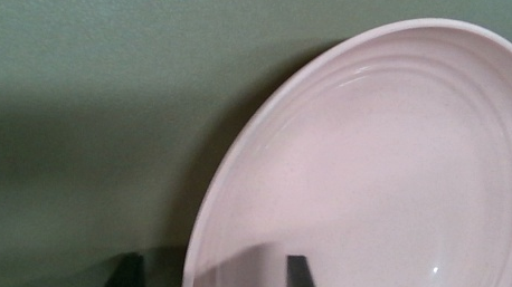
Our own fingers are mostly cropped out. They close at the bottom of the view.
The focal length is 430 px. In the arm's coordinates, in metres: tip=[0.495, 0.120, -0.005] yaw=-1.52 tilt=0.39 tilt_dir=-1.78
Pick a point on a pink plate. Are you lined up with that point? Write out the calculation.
Pink plate: pixel (395, 189)
Where the gripper would land: (214, 277)
Offset right in the image ~ 0.087 m
Offset up in the image ~ 0.021 m
Image right, in the arm's axes = (cos(yaw), sin(yaw)) = (cos(-1.52), sin(-1.52)) = (0.051, -0.999)
Image up, in the arm's axes = (-sin(yaw), cos(yaw)) = (0.999, 0.051)
Move = offset right * image right + offset up * image up = 0.087 * (0.051, -0.999) + 0.021 * (0.999, 0.051) = (0.025, -0.086) m
Target = tip + move = (0.495, 0.120) + (0.025, -0.086) = (0.520, 0.034) m
Length of the move = sqrt(0.025**2 + (-0.086)**2) = 0.090 m
Lined up (within 0.02 m)? 0.090 >= 0.02, so no
